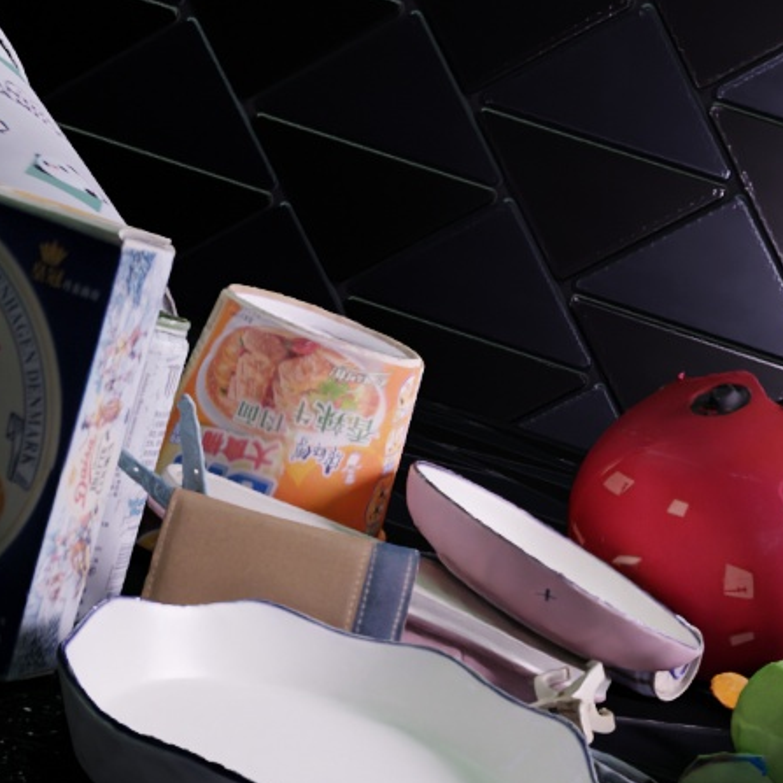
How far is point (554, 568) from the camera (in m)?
0.882
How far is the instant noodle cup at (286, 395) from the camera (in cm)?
92.1
